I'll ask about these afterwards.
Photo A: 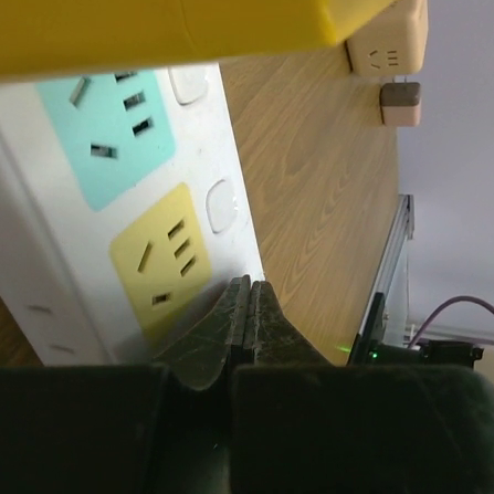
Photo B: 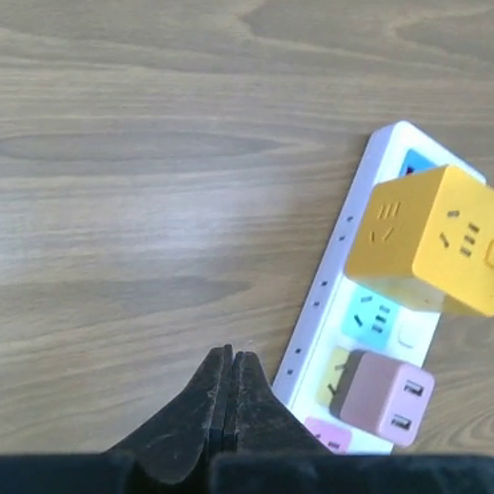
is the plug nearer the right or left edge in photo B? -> right
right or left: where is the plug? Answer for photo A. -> right
